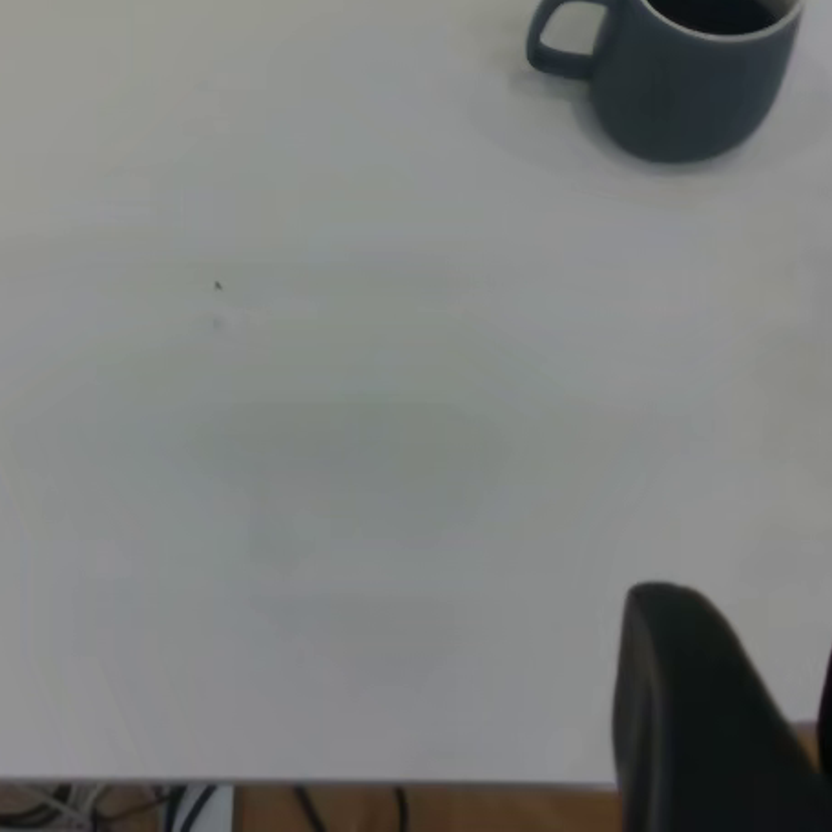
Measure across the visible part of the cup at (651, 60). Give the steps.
Actual size: about 13.3 cm
Endpoints: (528, 60), (789, 60)
Size in the image = 789 - 528 = 261 px
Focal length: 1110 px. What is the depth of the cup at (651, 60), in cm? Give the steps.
Depth = focal length * actual size / size in the image = 1110 * 13.3 / 261 = 56.6 cm
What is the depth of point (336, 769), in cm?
45.4
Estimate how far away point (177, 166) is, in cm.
59.4
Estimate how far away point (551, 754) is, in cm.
45.4
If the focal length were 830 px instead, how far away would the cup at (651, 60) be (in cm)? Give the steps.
Depth = focal length * actual size / size in the image = 830 * 13.3 / 261 = 42.3 cm
